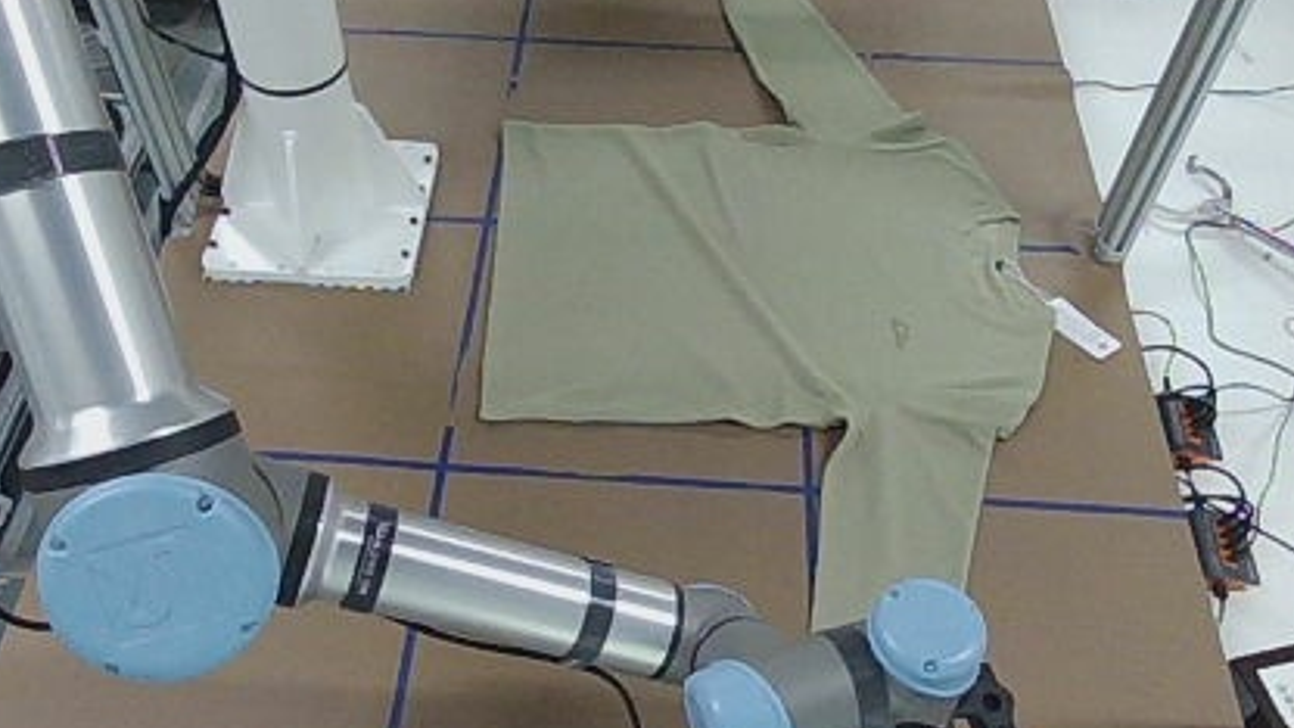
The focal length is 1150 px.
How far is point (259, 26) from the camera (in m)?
1.20
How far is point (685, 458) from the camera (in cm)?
126.2
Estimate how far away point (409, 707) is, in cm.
108.8
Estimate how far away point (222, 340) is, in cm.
135.7
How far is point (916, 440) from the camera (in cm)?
127.1
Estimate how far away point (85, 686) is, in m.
1.10
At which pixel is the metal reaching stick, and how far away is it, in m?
(1270, 247), 1.605 m
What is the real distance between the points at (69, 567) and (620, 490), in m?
0.72
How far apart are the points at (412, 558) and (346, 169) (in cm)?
76.3
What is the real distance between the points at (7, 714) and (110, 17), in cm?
74.1
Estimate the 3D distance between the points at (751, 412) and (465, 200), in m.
0.50
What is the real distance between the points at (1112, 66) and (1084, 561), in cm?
106.6
